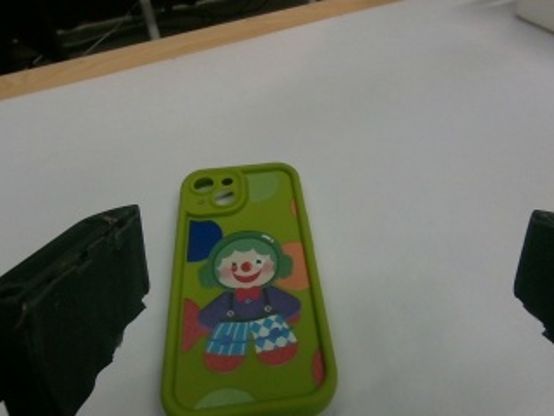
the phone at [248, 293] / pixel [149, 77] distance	25.6 cm
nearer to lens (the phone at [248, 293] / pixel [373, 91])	the phone at [248, 293]
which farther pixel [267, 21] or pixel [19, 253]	pixel [267, 21]
